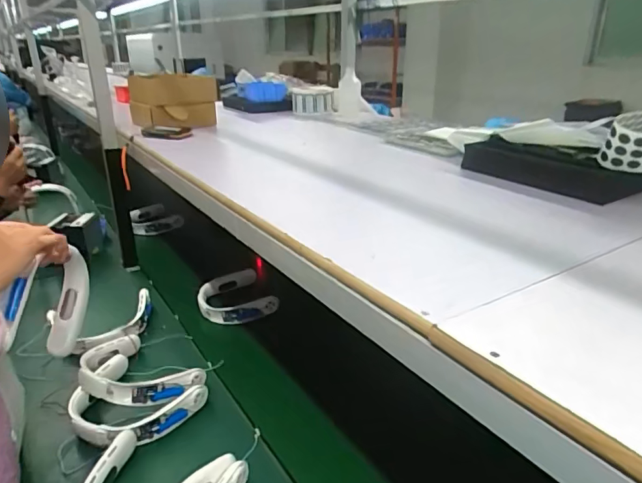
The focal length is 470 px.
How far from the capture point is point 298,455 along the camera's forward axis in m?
0.850

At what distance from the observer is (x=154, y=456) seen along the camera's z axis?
860 millimetres

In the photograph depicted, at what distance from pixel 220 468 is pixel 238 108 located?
4.594 feet

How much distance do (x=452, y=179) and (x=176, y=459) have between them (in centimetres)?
75.9

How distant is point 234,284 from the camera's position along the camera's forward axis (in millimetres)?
1433

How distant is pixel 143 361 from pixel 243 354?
239 mm

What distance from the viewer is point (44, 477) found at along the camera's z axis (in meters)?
0.834

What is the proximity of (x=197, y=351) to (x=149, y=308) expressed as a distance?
207mm

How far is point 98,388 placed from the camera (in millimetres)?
928

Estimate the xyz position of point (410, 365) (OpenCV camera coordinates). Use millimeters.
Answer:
(87, 120, 456)

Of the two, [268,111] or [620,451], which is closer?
[620,451]

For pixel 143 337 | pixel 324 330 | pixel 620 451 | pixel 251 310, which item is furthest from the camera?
pixel 324 330

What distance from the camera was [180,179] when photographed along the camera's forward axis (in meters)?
0.973

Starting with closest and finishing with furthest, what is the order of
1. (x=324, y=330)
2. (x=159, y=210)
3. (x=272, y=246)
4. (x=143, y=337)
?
1. (x=272, y=246)
2. (x=143, y=337)
3. (x=324, y=330)
4. (x=159, y=210)

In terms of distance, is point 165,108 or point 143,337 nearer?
point 143,337

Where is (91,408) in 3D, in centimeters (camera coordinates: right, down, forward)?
(-45.6, 33.0, 93.4)

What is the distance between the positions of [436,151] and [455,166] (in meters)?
0.103

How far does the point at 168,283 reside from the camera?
1.455 m

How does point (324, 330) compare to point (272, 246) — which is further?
point (324, 330)

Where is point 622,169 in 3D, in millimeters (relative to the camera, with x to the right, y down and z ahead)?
(486, -116, 752)

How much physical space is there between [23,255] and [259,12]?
1.980 metres

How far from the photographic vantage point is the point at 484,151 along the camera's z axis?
0.941m

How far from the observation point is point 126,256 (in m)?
1.614
